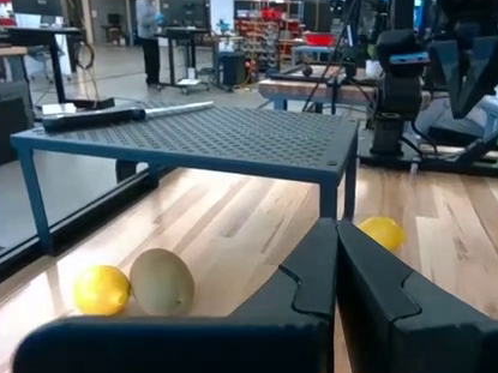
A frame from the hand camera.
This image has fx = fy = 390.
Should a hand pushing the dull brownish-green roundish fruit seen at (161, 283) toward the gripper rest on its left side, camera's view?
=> Yes
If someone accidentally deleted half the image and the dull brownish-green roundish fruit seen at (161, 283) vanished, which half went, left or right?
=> Left
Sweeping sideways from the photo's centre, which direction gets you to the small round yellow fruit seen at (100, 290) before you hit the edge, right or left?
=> Left
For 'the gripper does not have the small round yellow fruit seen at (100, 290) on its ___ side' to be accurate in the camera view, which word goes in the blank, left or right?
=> Right
